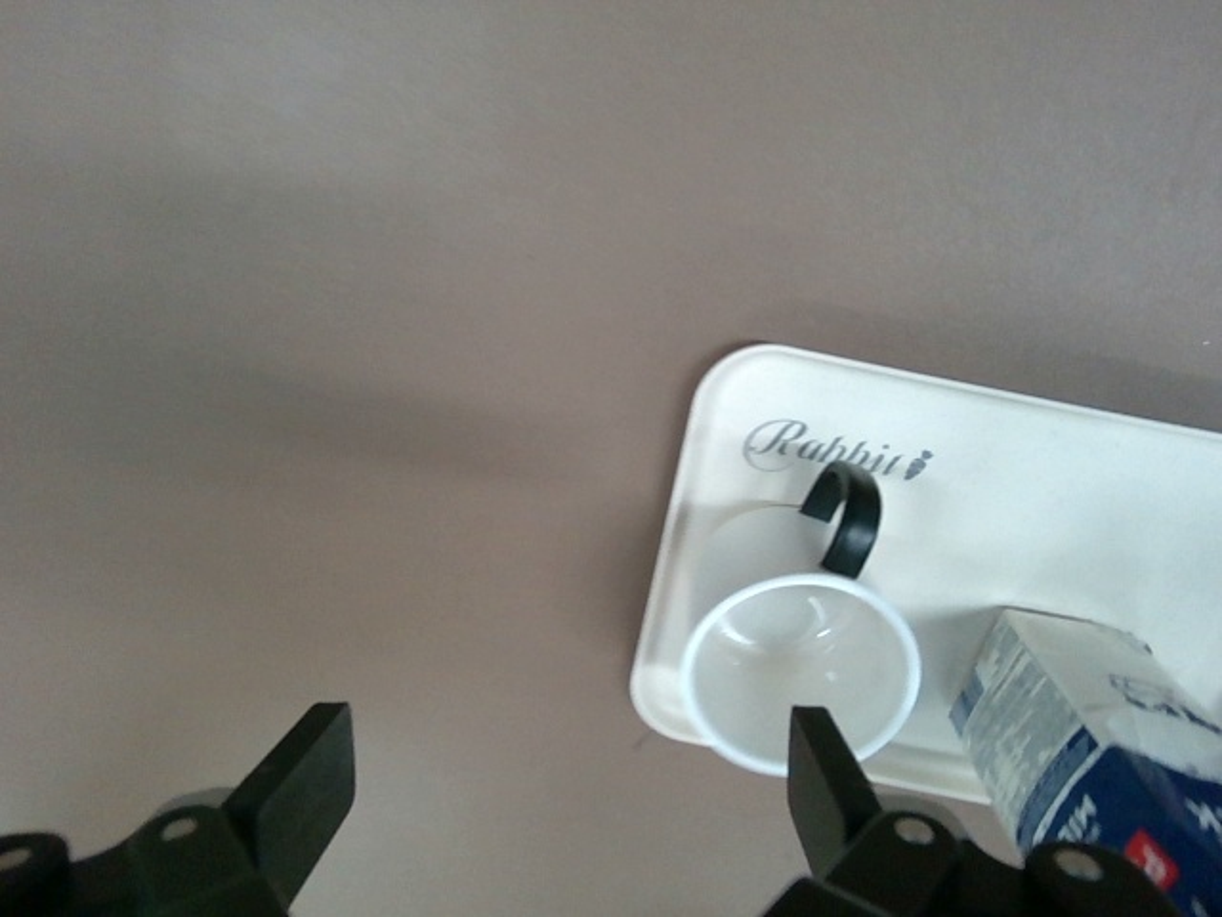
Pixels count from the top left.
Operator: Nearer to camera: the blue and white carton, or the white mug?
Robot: The blue and white carton.
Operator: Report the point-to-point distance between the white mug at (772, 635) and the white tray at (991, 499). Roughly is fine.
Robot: Roughly 0.13 meters.
